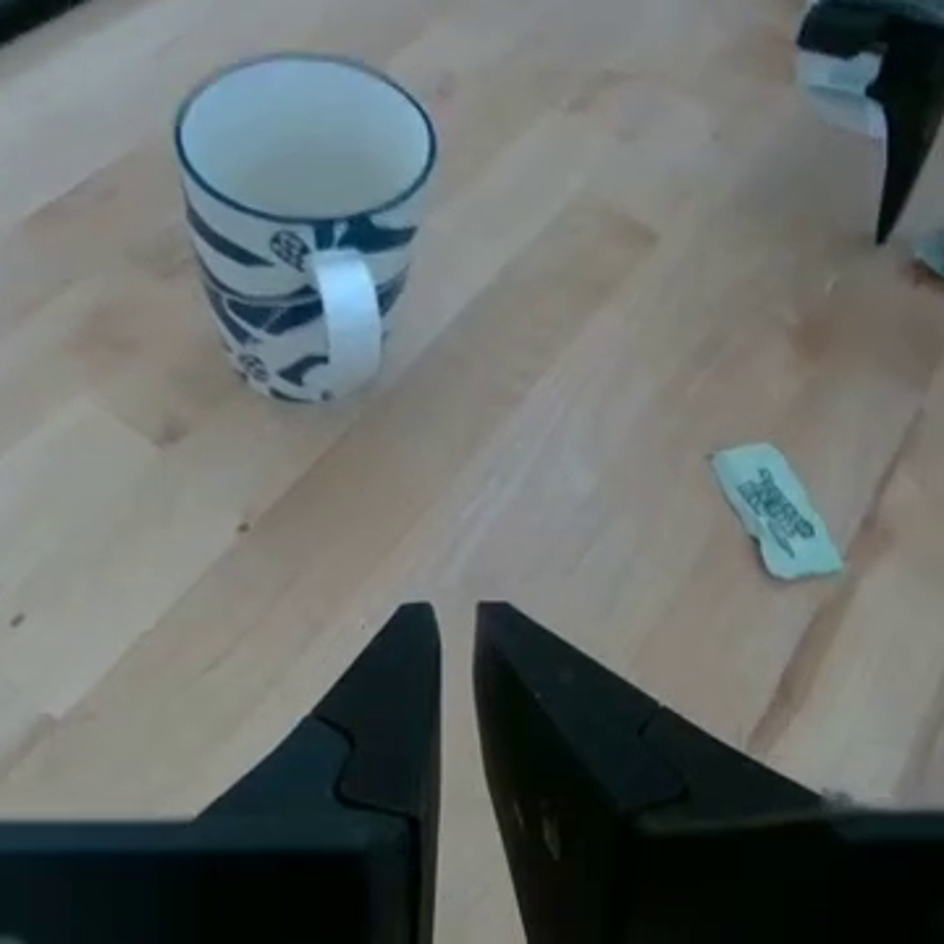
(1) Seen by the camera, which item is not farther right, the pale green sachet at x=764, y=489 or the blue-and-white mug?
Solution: the blue-and-white mug
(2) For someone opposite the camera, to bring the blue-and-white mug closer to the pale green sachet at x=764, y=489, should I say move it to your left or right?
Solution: left
